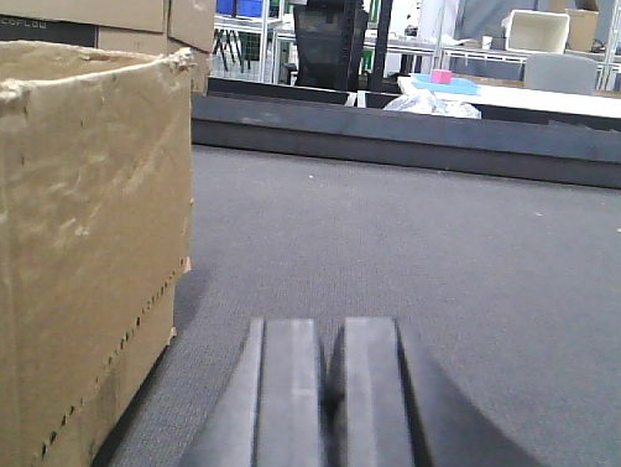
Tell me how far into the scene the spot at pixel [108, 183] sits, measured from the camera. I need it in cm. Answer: 27.6 cm
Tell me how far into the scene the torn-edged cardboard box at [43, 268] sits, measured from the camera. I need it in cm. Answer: 22.5 cm
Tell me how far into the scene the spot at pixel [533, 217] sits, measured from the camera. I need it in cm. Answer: 78.1 cm
